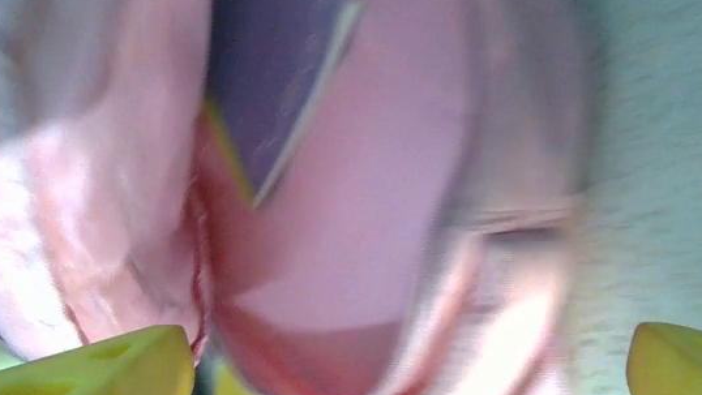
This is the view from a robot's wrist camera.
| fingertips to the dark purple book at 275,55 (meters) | 0.165 |
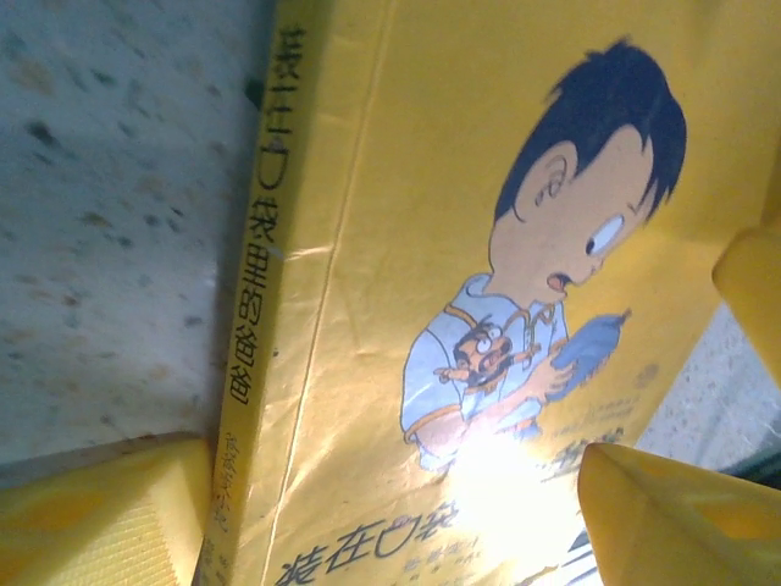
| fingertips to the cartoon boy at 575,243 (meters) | 0.059 |
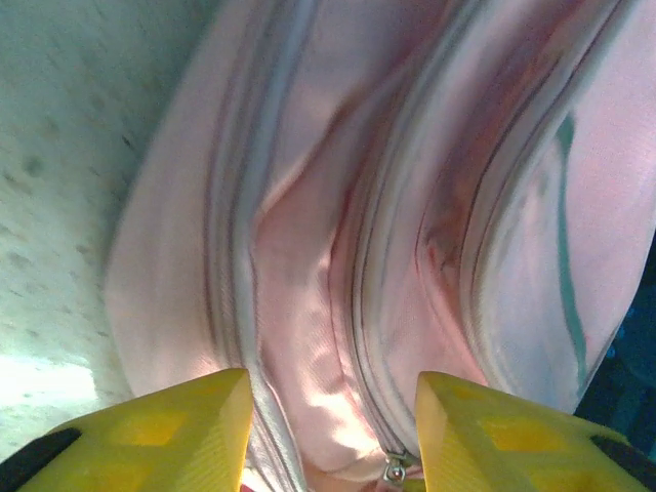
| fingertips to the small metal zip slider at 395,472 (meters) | 0.083 |
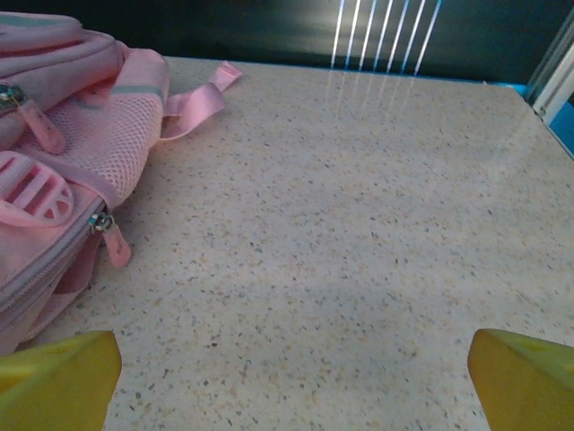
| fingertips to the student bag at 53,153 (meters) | 0.189 |
